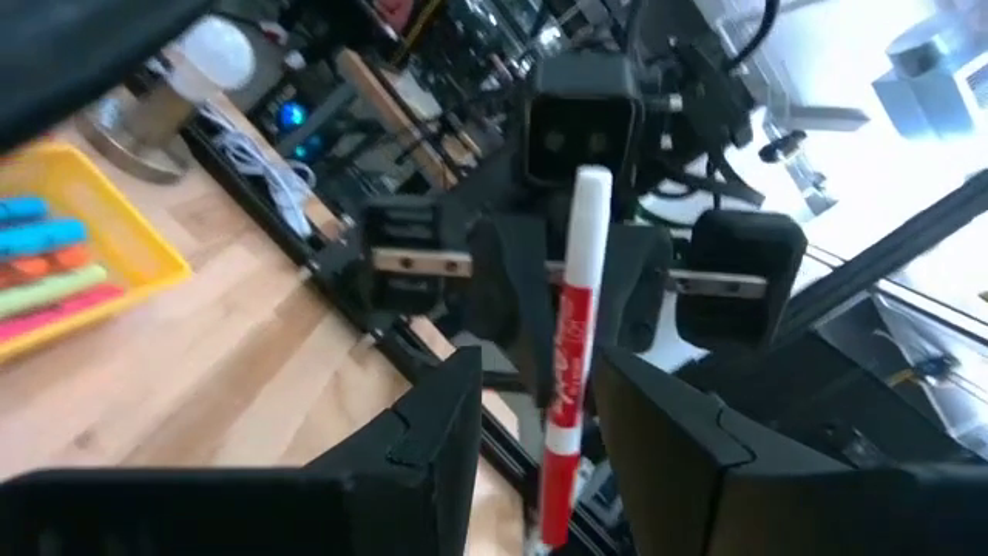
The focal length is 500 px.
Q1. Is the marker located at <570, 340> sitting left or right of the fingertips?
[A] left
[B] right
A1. [B] right

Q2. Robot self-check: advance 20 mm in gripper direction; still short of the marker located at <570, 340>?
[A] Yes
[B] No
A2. [A] Yes

